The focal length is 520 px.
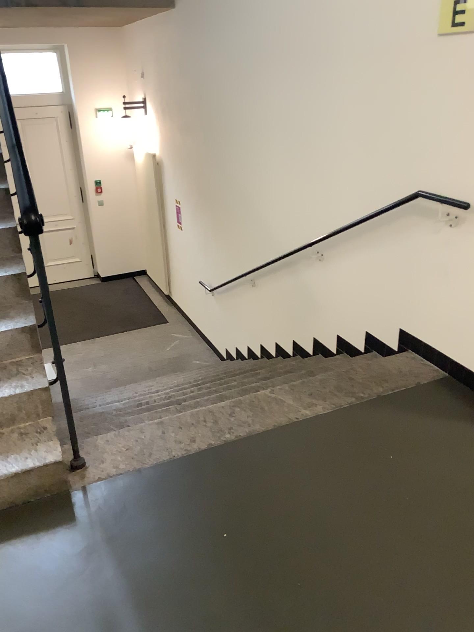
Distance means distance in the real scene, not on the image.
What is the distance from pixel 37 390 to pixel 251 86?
2.98m

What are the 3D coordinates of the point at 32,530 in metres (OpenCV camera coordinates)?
(-0.72, 0.78, 1.84)

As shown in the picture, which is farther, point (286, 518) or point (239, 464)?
point (239, 464)

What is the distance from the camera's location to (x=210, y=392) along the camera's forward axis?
10.2ft

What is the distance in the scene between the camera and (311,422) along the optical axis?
240 cm

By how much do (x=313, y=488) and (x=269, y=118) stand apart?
2.86 meters

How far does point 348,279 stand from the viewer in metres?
3.40

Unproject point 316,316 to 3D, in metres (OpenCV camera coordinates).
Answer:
(0.59, 0.05, 3.86)

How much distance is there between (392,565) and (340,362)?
1.44m

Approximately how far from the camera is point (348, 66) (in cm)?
297

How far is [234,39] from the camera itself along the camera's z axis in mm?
4242

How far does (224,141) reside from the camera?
15.6ft

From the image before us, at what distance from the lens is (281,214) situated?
403 centimetres

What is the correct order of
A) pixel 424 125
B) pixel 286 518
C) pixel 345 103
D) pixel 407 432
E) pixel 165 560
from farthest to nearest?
pixel 345 103
pixel 424 125
pixel 407 432
pixel 286 518
pixel 165 560

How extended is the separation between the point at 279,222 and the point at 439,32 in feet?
6.33

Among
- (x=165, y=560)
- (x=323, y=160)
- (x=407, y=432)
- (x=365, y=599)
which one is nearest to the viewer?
(x=365, y=599)

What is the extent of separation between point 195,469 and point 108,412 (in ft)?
3.19

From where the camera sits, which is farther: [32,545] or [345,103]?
[345,103]

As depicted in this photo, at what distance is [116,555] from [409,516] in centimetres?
103

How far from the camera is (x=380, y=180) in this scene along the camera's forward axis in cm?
291

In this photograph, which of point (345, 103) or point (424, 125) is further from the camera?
point (345, 103)

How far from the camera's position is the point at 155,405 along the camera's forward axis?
9.85 ft

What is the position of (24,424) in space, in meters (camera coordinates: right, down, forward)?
(-0.86, 0.47, 2.14)
